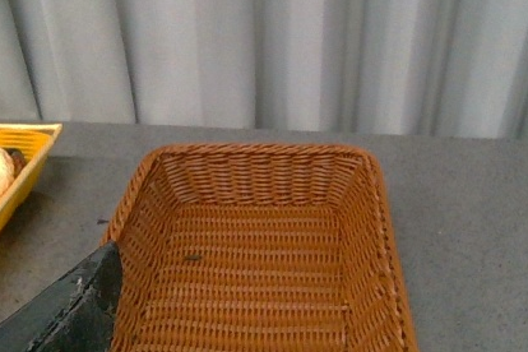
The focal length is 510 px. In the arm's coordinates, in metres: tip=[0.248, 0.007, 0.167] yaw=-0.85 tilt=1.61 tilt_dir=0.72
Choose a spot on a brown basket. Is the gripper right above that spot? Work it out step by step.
Brown basket: pixel (265, 327)
Spot straight below the gripper: below the picture
Offset right in the picture ≈ -0.026 m
Offset up in the picture ≈ 0.216 m
Picture right, in the arm's axes = (cos(yaw), sin(yaw)) = (cos(-0.85), sin(-0.85)) = (0.660, -0.751)
Picture up, in the arm's axes = (-sin(yaw), cos(yaw)) = (0.751, 0.660)
Move = offset right × picture right + offset up × picture up = -0.026 × (0.660, -0.751) + 0.216 × (0.751, 0.660) = (0.145, 0.162) m
Goal = tip + move = (0.248, 0.007) + (0.145, 0.162) = (0.393, 0.169) m
Length of the move = √(0.145² + 0.162²) = 0.217 m
Lined up (within 0.02 m)? 0.217 ≥ 0.02, so no
